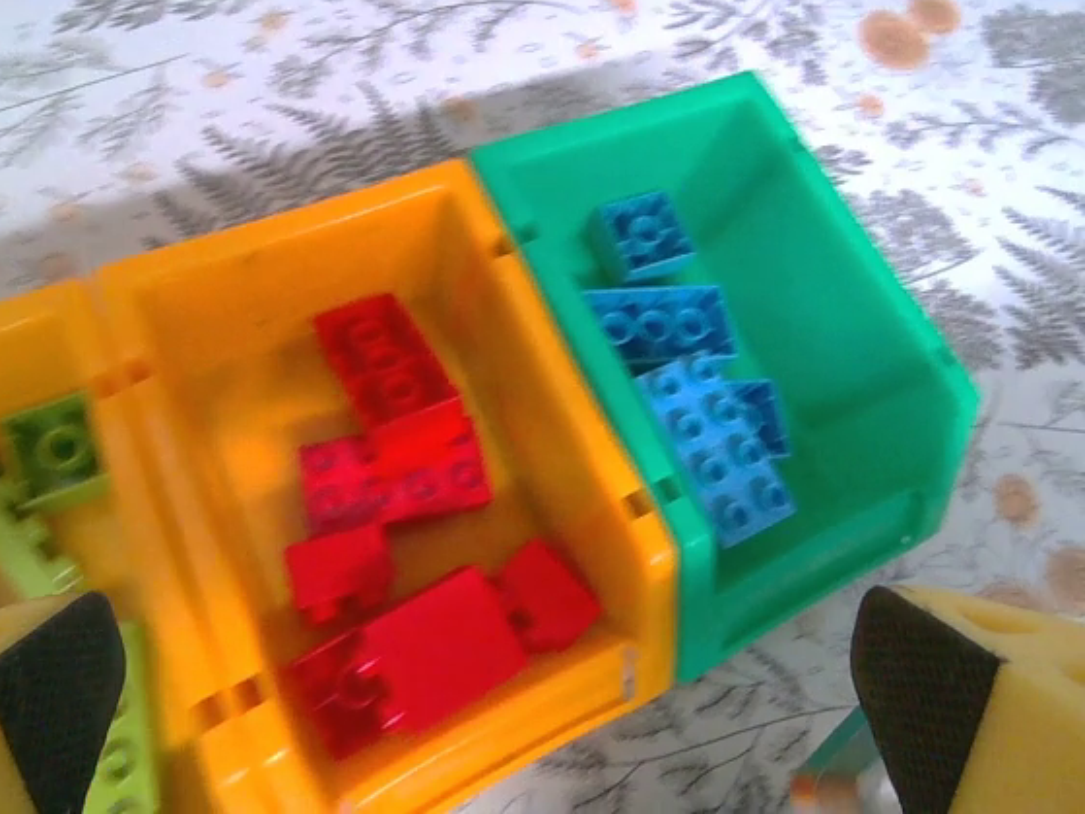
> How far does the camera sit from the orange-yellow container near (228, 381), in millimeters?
It's about 282 millimeters away.
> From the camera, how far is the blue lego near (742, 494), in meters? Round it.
It's 0.25 meters away.
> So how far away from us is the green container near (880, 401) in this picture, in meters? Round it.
Roughly 0.27 meters.
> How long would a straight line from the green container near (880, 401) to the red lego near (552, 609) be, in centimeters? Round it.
Around 14 centimeters, point to point.
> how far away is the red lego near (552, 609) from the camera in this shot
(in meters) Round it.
0.24 meters from the camera.
